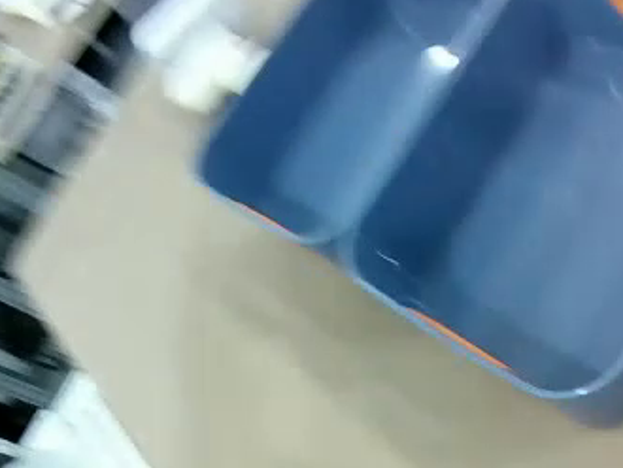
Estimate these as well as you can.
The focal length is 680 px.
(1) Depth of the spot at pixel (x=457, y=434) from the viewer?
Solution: 43cm
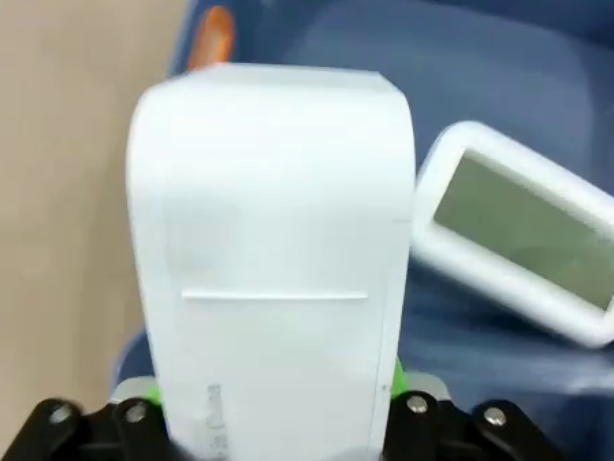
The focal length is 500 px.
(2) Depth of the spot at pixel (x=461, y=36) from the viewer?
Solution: 28cm
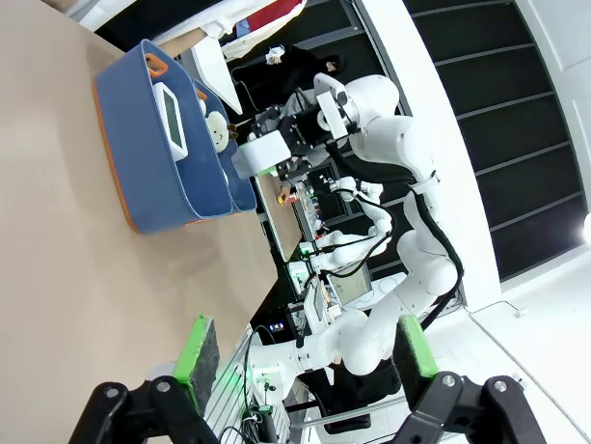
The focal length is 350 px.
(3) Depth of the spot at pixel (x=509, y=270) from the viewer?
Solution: 412cm
